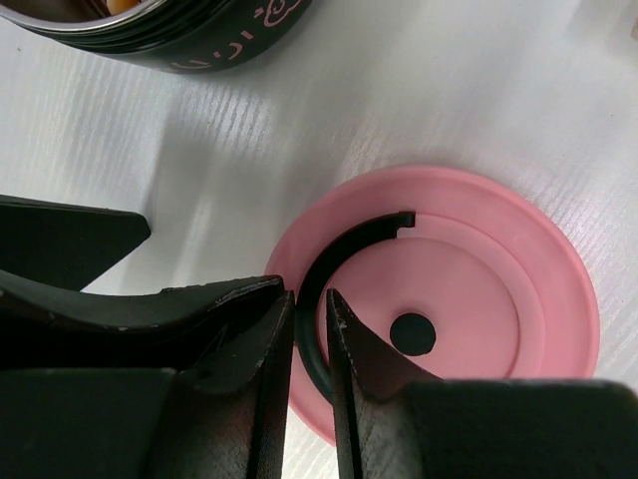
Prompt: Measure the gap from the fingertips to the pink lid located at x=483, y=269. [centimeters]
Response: 6.5

